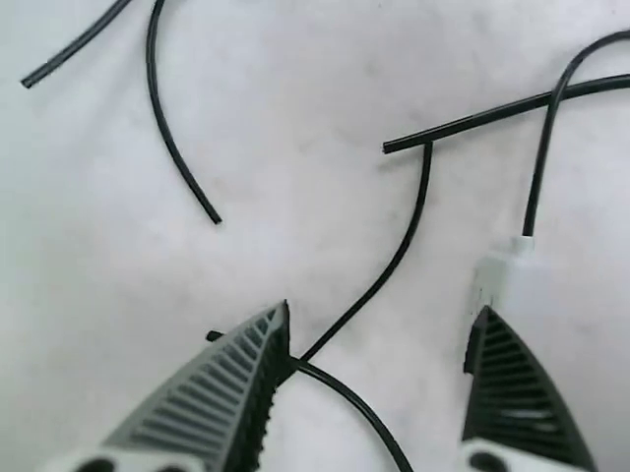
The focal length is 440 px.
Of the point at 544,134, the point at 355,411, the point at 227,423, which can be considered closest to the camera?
the point at 227,423

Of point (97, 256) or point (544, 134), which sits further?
point (97, 256)

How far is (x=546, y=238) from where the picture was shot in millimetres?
177

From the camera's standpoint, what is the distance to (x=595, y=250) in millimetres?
175

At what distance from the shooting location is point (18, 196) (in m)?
0.206

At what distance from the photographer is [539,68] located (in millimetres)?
172

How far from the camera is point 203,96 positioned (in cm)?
19.1

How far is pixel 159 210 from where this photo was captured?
7.79 inches

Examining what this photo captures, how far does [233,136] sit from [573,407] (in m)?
0.180

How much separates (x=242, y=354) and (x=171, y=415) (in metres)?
0.022

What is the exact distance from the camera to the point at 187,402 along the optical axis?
0.089m

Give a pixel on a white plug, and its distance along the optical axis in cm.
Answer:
[507, 280], 18.0 cm

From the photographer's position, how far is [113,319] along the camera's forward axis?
0.673 ft

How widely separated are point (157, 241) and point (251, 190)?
49mm

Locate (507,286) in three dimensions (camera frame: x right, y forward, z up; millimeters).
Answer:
(78, 181, -20)

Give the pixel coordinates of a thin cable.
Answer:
(394,260)

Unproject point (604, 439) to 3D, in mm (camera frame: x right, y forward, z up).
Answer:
(118, 180, -82)

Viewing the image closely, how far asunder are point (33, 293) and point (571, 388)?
0.787 ft

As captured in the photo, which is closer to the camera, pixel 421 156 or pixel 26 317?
pixel 421 156
